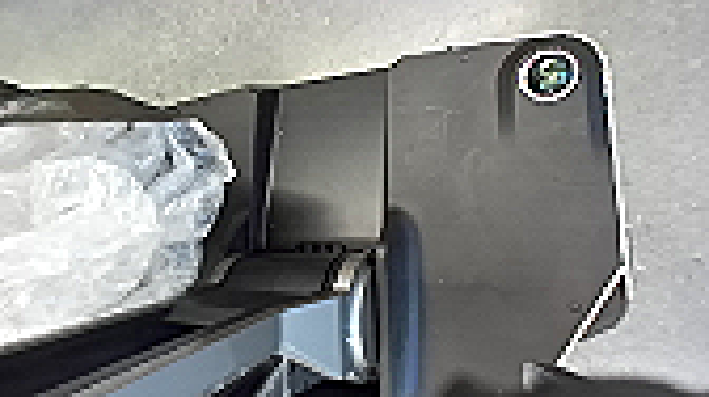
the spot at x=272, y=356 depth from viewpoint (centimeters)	26.4
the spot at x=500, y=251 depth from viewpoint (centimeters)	38.4
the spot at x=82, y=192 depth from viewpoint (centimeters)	29.1
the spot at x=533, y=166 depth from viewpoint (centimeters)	38.4
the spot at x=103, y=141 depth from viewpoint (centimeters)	31.4
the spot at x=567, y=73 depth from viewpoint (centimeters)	37.4
